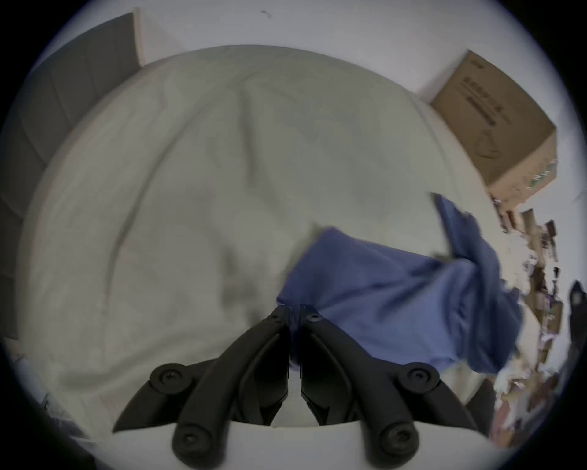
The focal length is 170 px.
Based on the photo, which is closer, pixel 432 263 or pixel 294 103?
pixel 432 263

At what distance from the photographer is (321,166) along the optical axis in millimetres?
182

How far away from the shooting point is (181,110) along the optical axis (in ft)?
0.62

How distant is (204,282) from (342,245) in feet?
0.39

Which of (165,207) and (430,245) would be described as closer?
(165,207)

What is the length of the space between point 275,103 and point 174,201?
8.37 inches

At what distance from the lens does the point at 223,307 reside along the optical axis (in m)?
0.12

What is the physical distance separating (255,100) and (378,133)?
0.21 metres

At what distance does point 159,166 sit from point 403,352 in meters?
0.33

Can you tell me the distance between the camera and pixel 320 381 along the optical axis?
0.217ft

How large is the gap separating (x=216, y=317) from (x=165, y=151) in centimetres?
19.1

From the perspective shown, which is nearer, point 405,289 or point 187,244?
point 187,244

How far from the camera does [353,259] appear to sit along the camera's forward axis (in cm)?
14.8

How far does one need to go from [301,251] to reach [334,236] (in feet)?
0.11

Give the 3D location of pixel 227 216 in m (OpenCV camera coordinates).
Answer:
(-0.056, -0.017, 0.141)

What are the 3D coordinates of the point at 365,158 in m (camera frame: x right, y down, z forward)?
(0.096, -0.104, 0.205)

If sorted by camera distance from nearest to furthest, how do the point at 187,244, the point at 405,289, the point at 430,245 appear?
1. the point at 187,244
2. the point at 405,289
3. the point at 430,245

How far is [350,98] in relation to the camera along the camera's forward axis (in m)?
0.29

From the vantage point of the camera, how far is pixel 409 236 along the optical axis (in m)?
0.17

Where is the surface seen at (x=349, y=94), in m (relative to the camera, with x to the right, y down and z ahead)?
(0.126, -0.322, 0.296)

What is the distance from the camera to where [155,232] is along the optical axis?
0.12 metres

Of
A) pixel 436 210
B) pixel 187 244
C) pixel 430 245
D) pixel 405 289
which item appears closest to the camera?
pixel 187 244

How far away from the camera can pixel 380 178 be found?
0.20m
